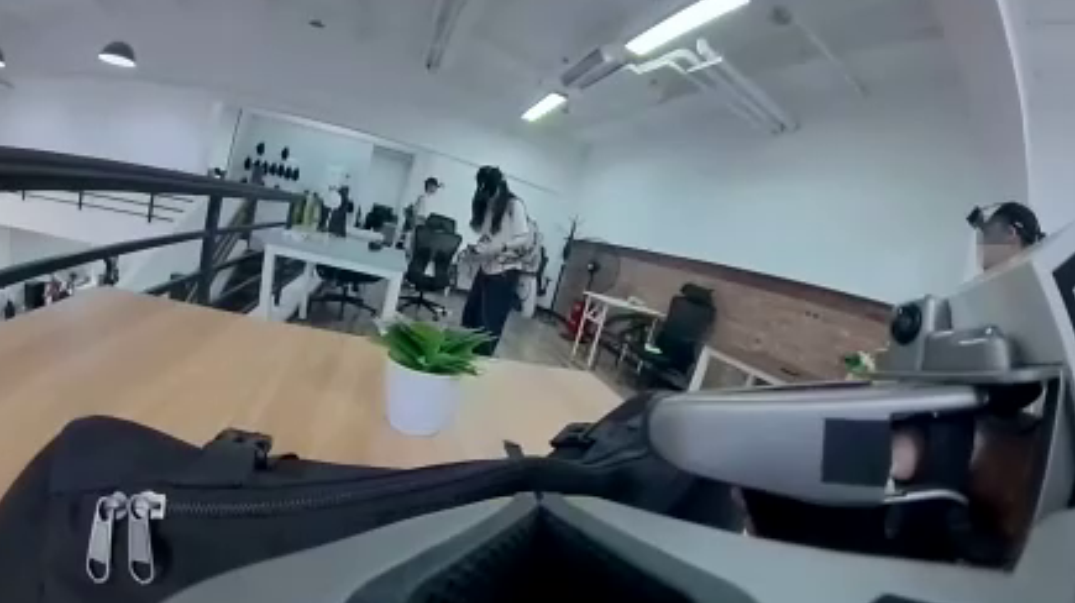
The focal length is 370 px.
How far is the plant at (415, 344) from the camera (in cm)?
46.0
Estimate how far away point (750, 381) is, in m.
2.823
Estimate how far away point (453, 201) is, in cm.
545.2
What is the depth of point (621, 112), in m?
4.369
